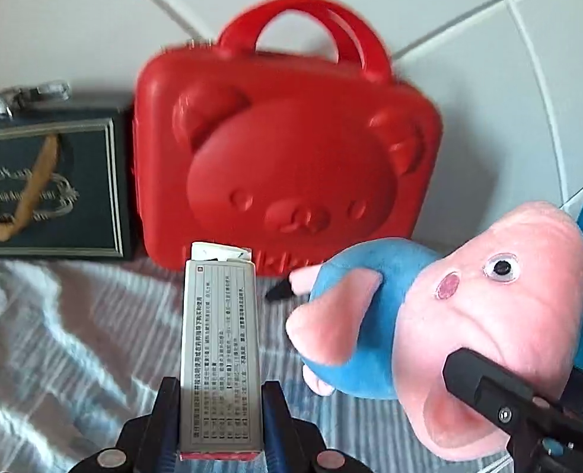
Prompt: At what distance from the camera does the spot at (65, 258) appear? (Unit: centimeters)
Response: 33 centimeters

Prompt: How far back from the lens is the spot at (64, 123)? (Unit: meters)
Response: 0.27 meters

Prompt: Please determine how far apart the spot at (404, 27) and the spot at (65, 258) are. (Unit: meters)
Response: 0.47 meters

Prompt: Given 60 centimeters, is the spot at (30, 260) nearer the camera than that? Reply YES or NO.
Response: YES

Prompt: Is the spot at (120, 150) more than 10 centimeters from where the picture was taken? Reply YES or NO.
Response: YES

